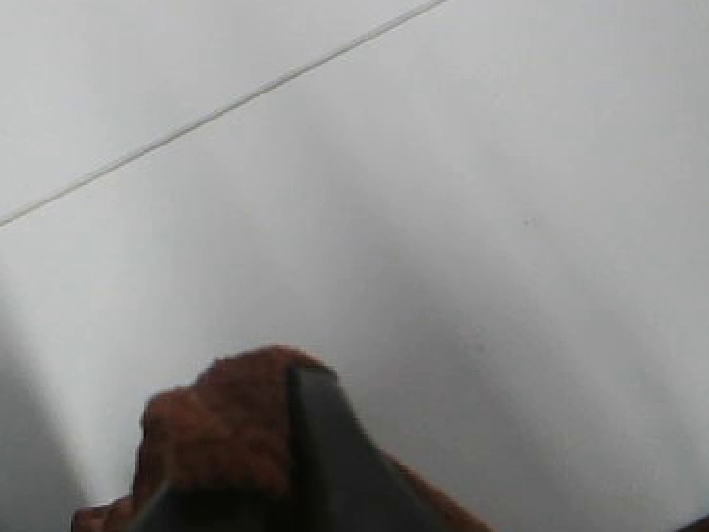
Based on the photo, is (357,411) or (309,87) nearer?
(357,411)

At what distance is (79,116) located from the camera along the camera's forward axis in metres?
0.48

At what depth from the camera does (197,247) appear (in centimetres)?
46.2

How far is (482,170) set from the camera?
46.9 centimetres

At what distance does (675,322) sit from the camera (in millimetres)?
447

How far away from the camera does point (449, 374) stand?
44.3 cm

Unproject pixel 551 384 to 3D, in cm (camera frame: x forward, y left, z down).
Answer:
(44.2, -8.7, 5.2)

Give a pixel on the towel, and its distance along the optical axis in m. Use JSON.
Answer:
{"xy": [220, 436], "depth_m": 0.097}

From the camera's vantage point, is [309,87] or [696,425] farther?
[309,87]

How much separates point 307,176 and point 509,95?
0.357 feet

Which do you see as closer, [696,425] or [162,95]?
[696,425]

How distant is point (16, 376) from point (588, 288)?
0.889 feet

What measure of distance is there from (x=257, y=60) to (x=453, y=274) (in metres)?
0.15

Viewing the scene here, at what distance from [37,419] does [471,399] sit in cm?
20.0

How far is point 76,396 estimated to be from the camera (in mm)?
444

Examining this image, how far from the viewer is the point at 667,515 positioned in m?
0.43

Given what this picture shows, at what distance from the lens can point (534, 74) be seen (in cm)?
48.2

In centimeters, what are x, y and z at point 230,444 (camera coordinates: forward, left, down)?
(9.6, 1.2, 1.8)
